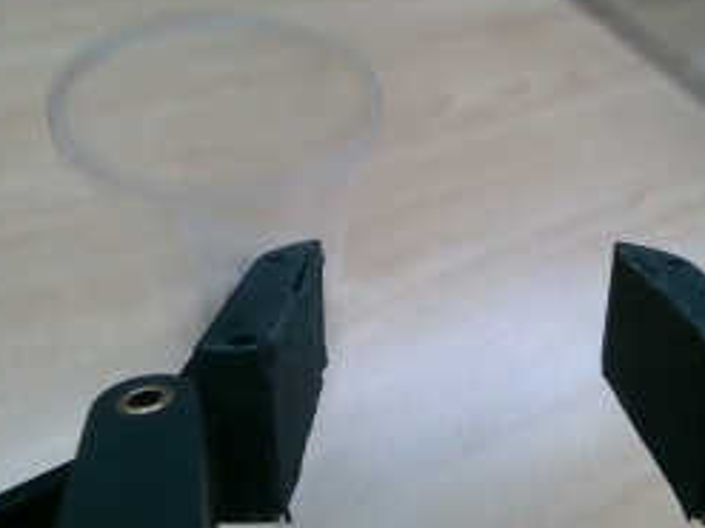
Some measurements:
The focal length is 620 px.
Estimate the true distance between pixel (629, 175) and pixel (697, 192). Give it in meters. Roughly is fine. About 0.03 meters apart.
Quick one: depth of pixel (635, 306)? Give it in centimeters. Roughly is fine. The camera is 9 centimeters from pixel (635, 306).
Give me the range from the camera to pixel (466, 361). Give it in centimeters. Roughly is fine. I'd estimate 21 centimeters.
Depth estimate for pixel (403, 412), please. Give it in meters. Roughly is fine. Pixel (403, 412) sits about 0.19 meters away.
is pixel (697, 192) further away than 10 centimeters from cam yes
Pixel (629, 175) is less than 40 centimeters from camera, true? yes
